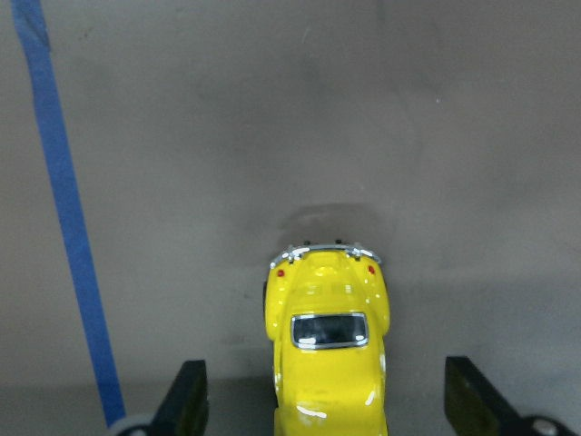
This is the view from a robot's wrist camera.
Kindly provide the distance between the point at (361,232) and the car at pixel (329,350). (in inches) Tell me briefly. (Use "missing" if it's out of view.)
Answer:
My estimate is 1.9 inches.
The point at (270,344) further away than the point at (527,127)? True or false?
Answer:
true
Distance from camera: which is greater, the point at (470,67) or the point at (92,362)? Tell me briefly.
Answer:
The point at (92,362) is the more distant one.
